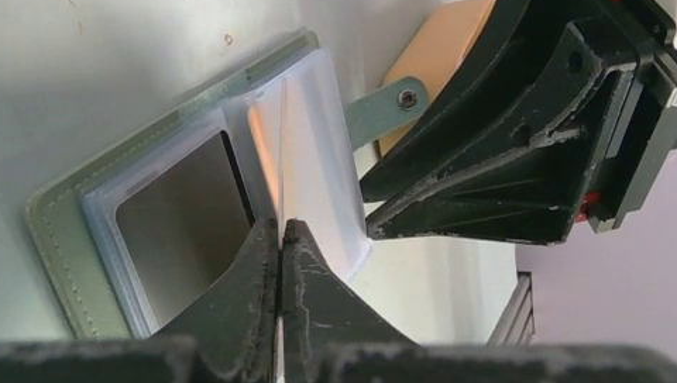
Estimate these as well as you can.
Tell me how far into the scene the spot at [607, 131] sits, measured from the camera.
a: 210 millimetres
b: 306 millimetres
a

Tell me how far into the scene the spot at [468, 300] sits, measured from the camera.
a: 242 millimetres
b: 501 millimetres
b

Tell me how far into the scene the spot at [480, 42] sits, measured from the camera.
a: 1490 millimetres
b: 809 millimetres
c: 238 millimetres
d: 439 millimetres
c

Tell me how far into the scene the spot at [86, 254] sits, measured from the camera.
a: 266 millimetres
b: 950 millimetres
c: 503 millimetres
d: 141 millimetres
d

